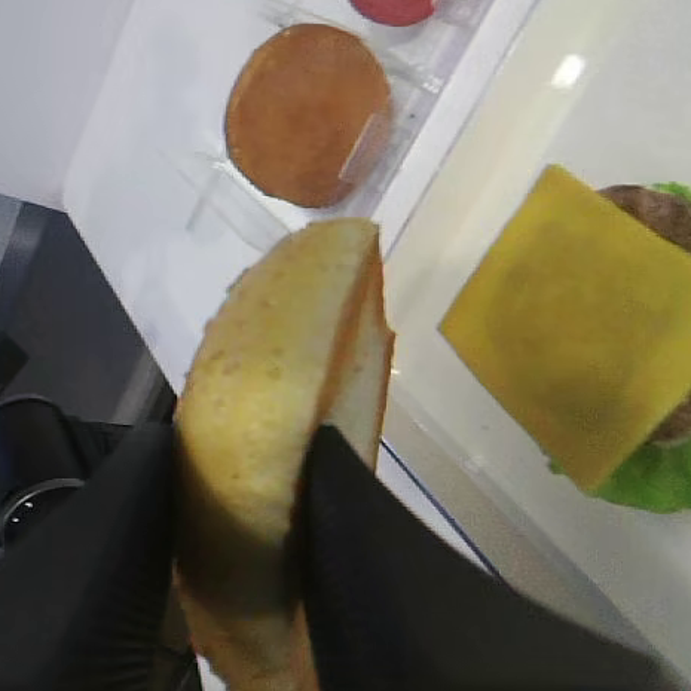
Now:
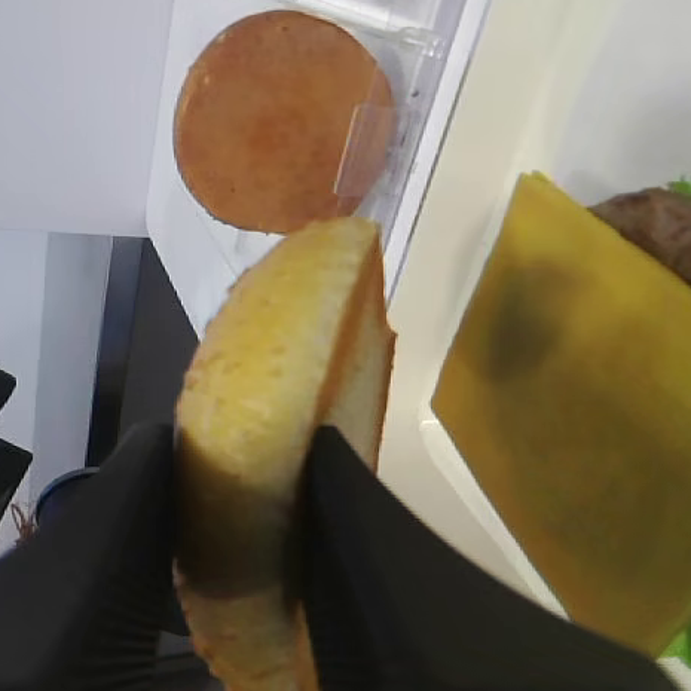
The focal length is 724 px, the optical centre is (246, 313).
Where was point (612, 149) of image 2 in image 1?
[574, 173]
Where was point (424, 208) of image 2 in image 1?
[425, 195]
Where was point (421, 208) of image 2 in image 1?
[422, 195]
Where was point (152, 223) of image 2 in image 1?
[71, 199]
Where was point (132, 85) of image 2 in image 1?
[80, 63]
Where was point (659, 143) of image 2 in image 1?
[608, 172]
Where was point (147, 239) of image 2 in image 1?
[61, 213]
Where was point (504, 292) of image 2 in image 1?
[519, 243]
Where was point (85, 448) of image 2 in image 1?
out of view
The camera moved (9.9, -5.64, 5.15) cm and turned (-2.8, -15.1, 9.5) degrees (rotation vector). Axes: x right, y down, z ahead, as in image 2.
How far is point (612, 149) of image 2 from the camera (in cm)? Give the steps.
Same point in image 1: (574, 173)
Lens distortion: small
Without the rotation = (574, 173) rotated by (2.8, 15.1, -9.5) degrees = (809, 28)
Disparity in x = 809 − 612 = 197 px
Pixels from centre = 809 − 246 = 563 px
Depth = (focal length × move right − pixels from centre × move ahead) ÷ disparity = (724 × 9.9 − 563 × 5.15) ÷ 197 = (7167.6 − 2899.45) ÷ 197 = 4268.15 ÷ 197 = 21.7 cm
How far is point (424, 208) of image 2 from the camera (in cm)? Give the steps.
Same point in image 1: (425, 195)
Lens distortion: small
Without the rotation = (425, 195) rotated by (2.8, 15.1, -9.5) degrees = (620, 95)
Disparity in x = 620 − 424 = 196 px
Pixels from centre = 620 − 246 = 374 px
Depth = (focal length × move right − pixels from centre × move ahead) ÷ disparity = (724 × 9.9 − 374 × 5.15) ÷ 196 = (7167.6 − 1926.1) ÷ 196 = 5241.5 ÷ 196 = 26.7 cm
